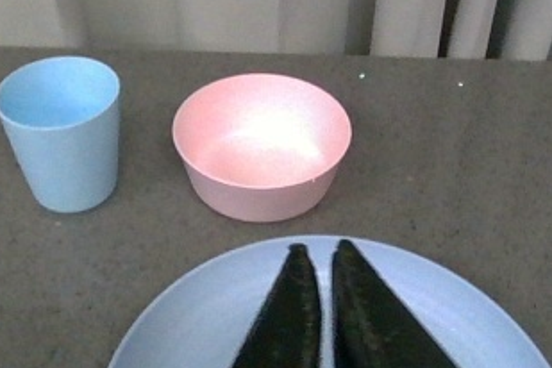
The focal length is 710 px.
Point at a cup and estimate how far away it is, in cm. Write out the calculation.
Pixel: (56, 106)
Endpoints: (57, 58), (57, 211)
Apparent size = 211 − 58 = 153 px
Actual size ≈ 10.1 cm
Depth = focal length × actual size / apparent size = 710 × 10.1 / 153 = 46.9 cm
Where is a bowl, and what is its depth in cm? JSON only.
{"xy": [263, 138], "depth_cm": 52.5}
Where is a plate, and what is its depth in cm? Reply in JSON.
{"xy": [172, 361], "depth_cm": 36.2}
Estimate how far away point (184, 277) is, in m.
0.385
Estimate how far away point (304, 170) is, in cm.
50.0
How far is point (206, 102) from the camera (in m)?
0.509
